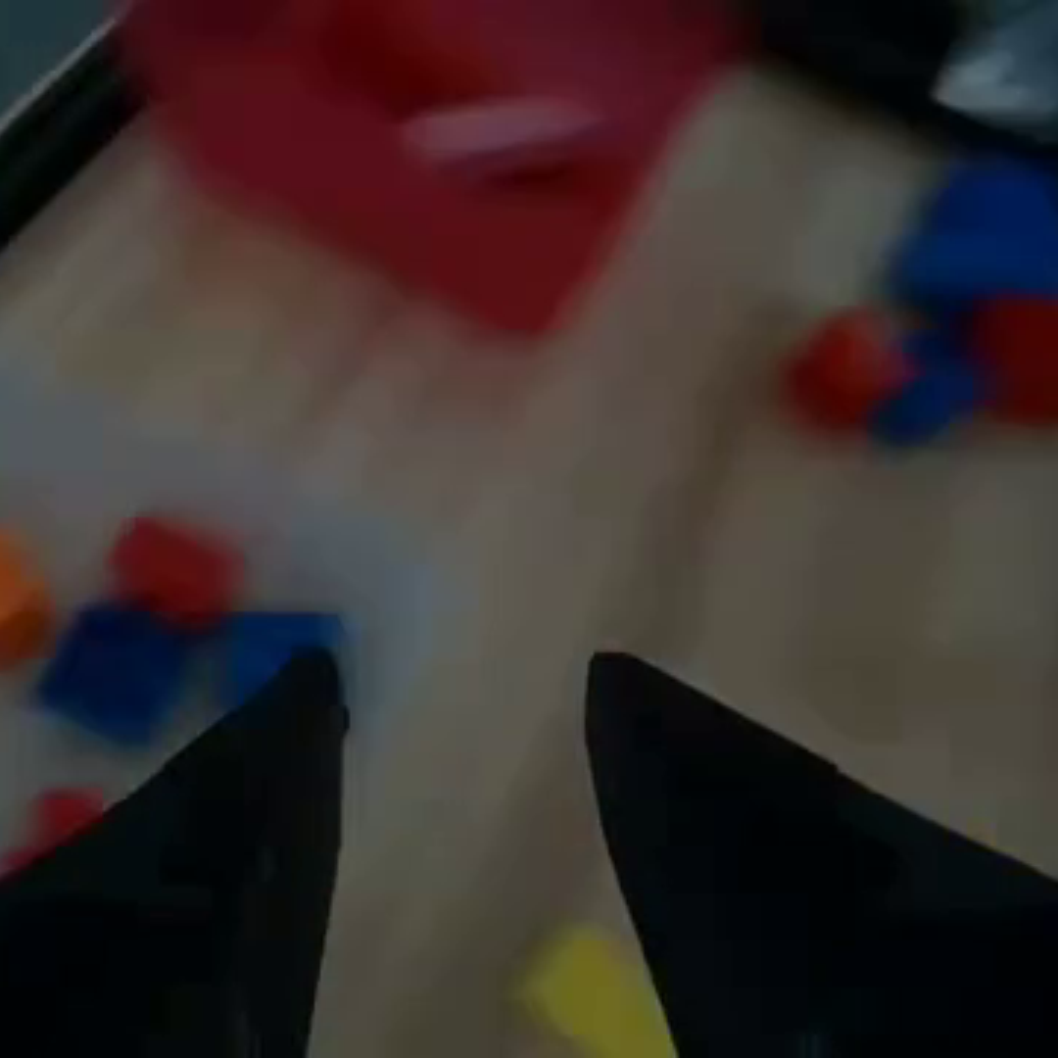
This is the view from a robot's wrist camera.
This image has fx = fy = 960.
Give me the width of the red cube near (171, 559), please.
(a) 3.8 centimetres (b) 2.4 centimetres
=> b
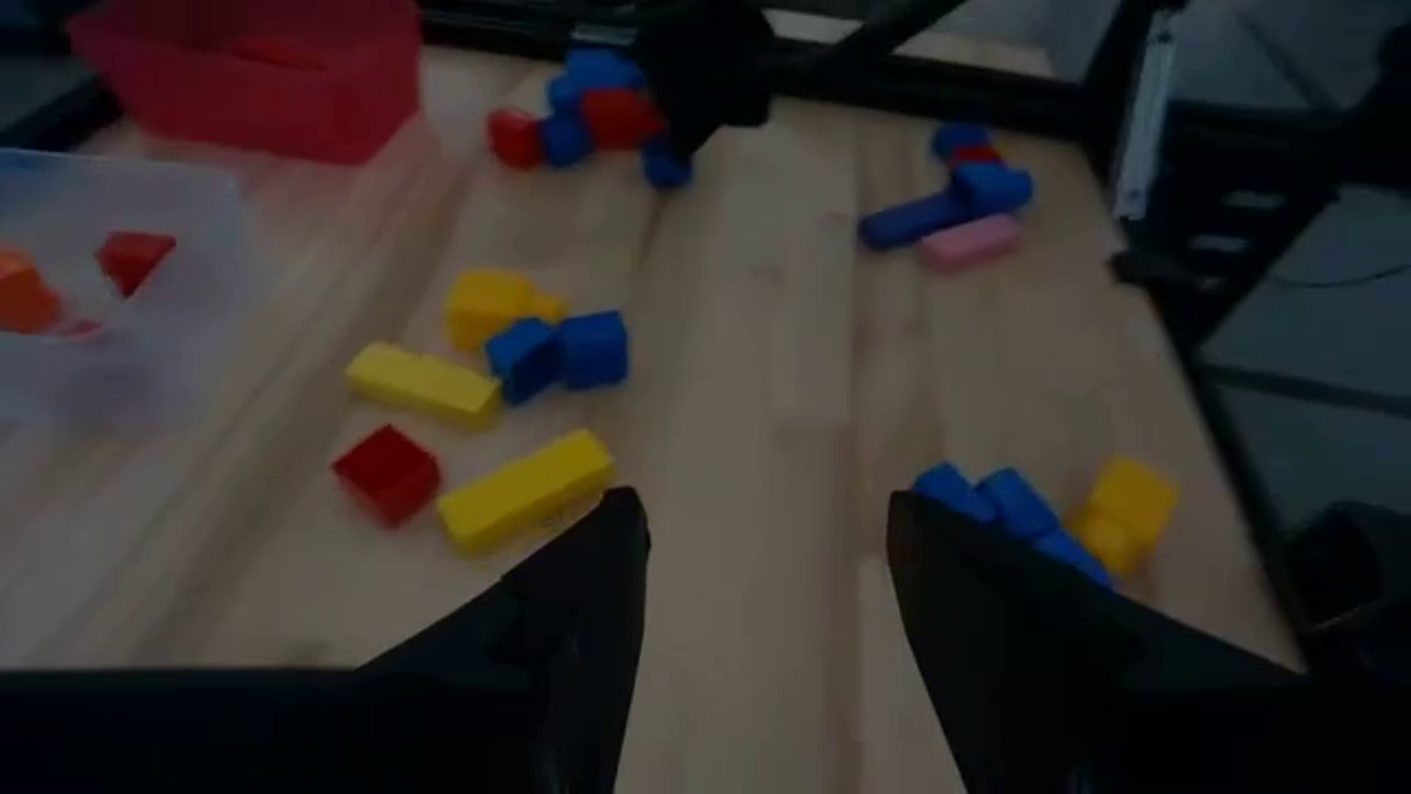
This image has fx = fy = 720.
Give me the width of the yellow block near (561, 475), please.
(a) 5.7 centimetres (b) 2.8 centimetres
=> b
